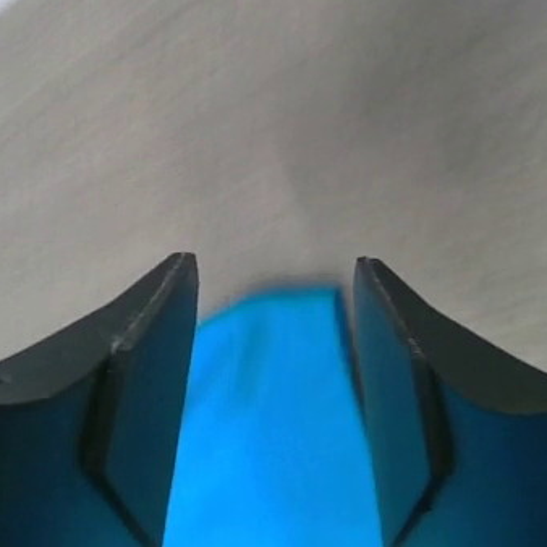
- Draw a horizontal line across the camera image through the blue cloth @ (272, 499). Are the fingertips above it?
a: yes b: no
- a
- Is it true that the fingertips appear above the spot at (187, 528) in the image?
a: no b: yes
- b
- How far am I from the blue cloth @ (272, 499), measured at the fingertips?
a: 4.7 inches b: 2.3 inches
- a
